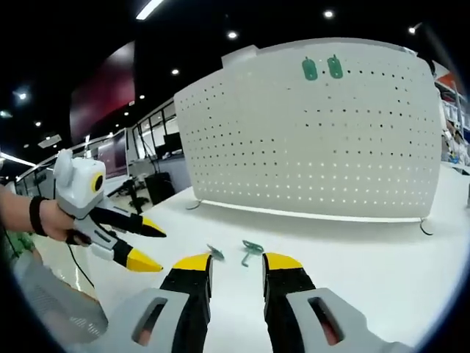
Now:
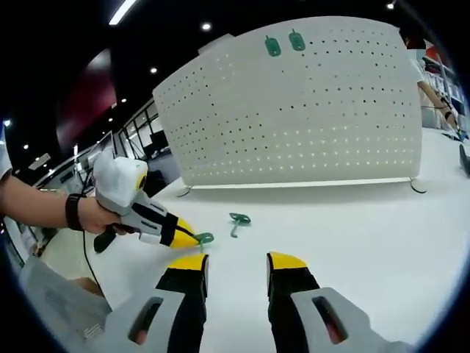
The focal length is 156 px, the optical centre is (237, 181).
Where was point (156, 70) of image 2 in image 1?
[177, 72]
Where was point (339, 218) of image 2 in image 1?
[350, 257]
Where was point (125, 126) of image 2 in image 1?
[139, 122]
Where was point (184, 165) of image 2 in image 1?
[198, 177]
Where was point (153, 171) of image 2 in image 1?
[162, 173]
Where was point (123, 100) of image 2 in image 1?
[141, 96]
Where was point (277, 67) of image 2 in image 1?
[310, 92]
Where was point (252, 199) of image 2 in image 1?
[265, 226]
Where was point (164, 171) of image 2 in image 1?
[173, 174]
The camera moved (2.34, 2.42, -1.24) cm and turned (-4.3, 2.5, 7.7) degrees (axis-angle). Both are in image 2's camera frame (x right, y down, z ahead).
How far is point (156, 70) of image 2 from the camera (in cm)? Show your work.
Match in image 1: (177, 72)
Lens distortion: too large to triangulate
Depth by eye ≈ 262.9 cm
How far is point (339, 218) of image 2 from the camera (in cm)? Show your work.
Match in image 1: (350, 257)
Lens distortion: too large to triangulate
Depth by eye ≈ 21.4 cm
